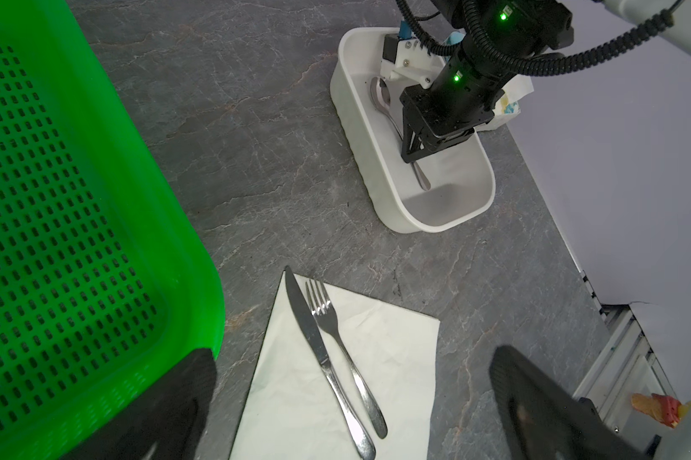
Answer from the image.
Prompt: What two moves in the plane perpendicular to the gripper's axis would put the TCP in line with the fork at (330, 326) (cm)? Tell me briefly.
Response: The gripper should go 1.4 cm left and 14.8 cm down.

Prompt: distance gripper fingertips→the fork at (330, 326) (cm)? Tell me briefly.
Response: It's 20.9 cm.

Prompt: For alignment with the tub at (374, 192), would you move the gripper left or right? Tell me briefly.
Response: Right, no doubt.

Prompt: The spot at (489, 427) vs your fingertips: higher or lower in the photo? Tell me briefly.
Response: In the photo, the spot at (489, 427) appears lower than the fingertips.

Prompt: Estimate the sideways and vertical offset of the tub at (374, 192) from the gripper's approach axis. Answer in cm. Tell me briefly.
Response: Go 3.7 cm right and 5.1 cm down.

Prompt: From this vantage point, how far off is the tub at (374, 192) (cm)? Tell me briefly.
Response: Depth: 33.6 cm.

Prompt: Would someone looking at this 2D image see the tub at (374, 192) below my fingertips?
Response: No.

